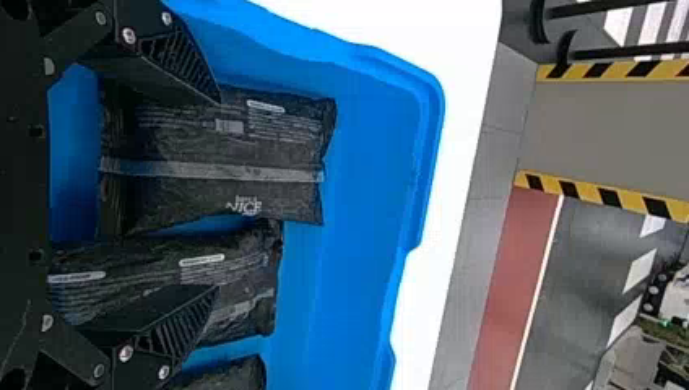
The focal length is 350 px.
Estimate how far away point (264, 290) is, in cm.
23.6
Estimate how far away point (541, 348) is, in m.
3.43
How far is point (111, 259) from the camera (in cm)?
16.7
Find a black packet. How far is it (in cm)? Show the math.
Pixel: (199, 161)
Endpoints: (101, 158), (322, 167)
Span in the image = √((322 - 101)² + (167 - 158)²) = 221 px
Real span ≈ 12.2 cm
Distance = focal length · real span / span in the image = 350 · 12.2 / 221 = 19.3 cm
